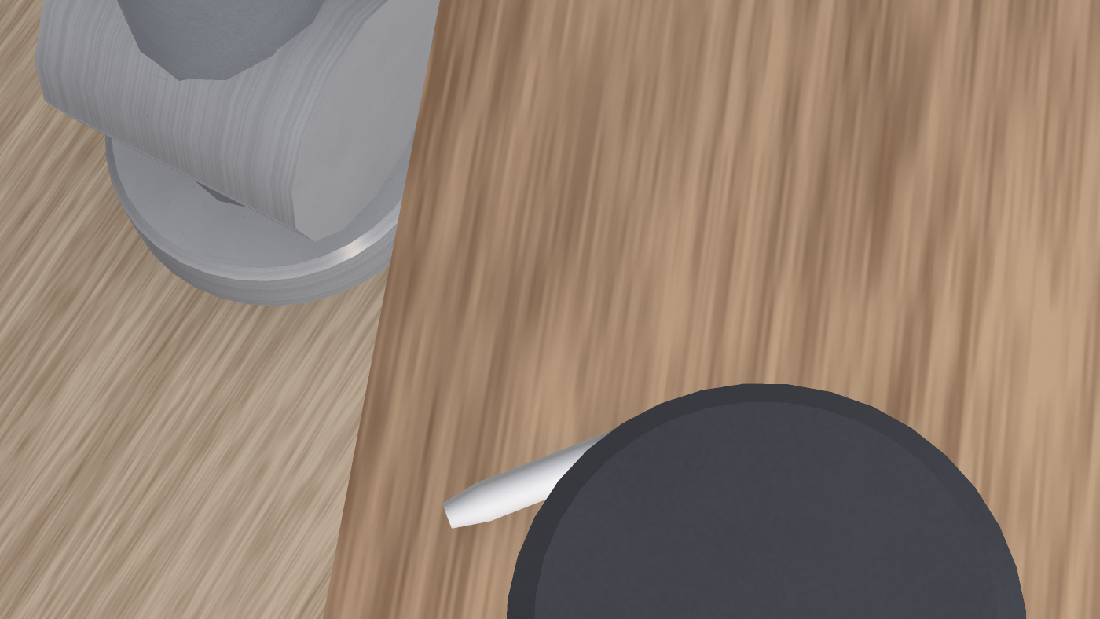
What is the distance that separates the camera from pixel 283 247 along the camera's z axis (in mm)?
941

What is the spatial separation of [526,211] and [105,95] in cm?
46.5

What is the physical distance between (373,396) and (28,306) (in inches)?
22.57

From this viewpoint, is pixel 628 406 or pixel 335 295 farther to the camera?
pixel 335 295

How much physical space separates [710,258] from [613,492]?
0.490ft

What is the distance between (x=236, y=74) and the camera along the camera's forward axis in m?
0.85

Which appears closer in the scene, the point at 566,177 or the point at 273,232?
the point at 566,177

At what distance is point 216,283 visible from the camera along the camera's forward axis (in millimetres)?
953

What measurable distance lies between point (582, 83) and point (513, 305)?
49 millimetres

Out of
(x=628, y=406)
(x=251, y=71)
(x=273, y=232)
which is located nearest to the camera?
(x=628, y=406)

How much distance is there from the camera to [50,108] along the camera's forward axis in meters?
1.01

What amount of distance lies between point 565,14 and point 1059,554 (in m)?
0.14

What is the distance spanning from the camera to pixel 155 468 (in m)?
0.95

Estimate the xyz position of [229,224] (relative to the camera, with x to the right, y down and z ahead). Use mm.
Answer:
(-131, -35, 947)

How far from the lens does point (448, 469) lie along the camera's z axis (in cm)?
43.0

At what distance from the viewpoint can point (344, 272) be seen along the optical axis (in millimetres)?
950

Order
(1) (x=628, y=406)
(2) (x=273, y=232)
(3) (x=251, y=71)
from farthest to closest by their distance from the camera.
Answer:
(2) (x=273, y=232) > (3) (x=251, y=71) > (1) (x=628, y=406)

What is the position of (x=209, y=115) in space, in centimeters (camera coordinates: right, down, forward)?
(-12.7, -7.2, 86.1)

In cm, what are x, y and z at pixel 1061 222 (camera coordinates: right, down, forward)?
(9.7, -1.6, 43.9)

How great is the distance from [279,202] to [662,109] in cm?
43.4

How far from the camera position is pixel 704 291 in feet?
1.44

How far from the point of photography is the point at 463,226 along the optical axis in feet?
1.47
